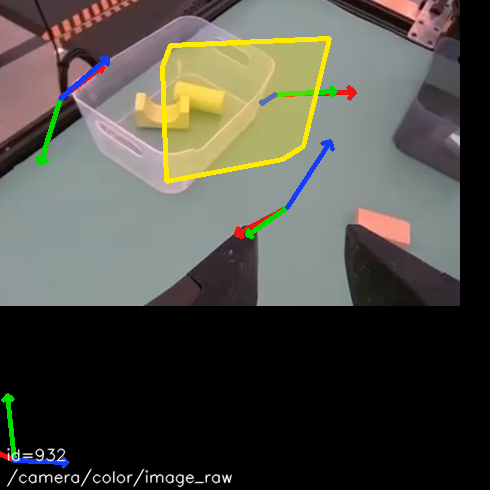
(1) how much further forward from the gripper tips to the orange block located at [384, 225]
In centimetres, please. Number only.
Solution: 27.9
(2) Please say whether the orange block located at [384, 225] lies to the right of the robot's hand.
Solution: yes
